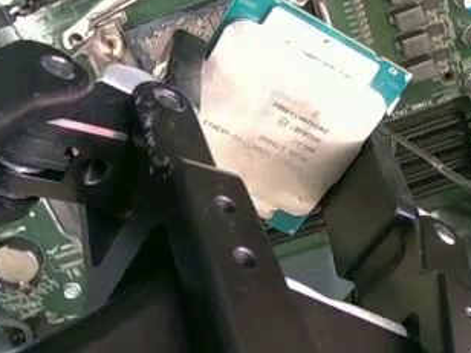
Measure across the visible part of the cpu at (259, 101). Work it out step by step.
True size ≈ 4.3 cm
Edge pixels: (202, 68), (354, 157)
Size in pixels = √((354 - 202)² + (157 - 68)²) = 176 px
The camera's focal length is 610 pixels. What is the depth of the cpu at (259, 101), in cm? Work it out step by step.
Distance from the camera = focal length × true size / size in pixels = 610 × 4.3 / 176 = 14.9 cm
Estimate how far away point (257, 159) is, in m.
0.15
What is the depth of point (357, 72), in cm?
14.2
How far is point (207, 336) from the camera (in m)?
0.07
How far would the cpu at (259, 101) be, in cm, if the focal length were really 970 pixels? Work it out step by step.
Distance from the camera = focal length × true size / size in pixels = 970 × 4.3 / 176 = 23.7 cm
